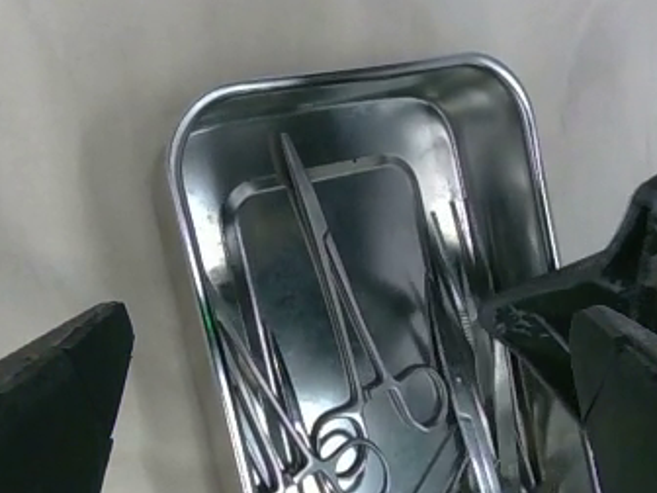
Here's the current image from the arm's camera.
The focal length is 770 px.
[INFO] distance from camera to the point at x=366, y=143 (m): 0.327
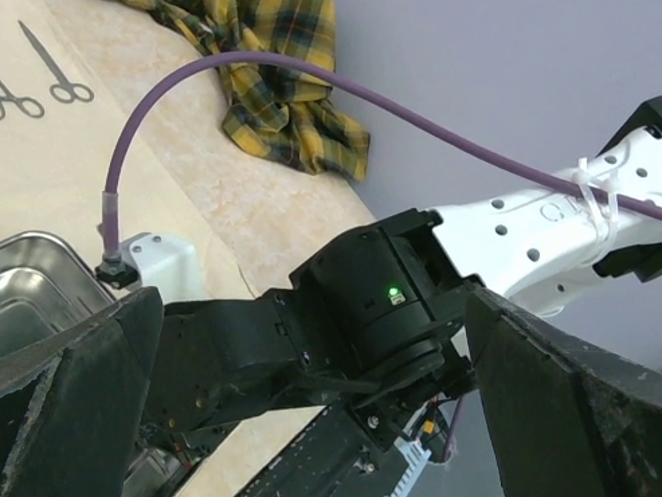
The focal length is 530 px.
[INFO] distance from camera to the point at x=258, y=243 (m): 0.679
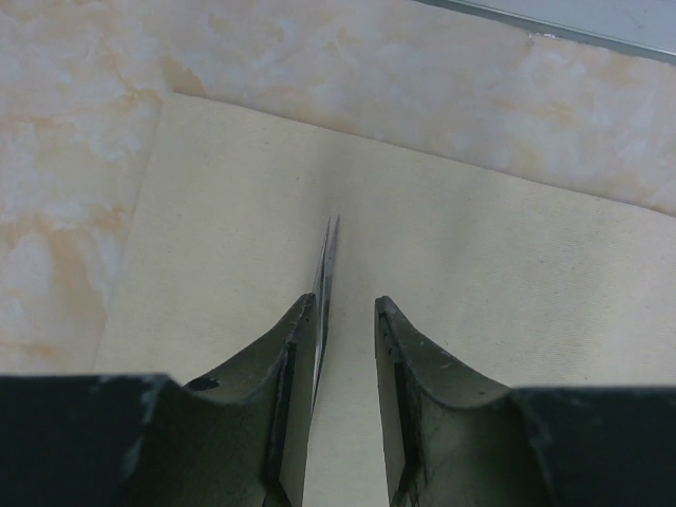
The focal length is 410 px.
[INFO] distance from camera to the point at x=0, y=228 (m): 0.204
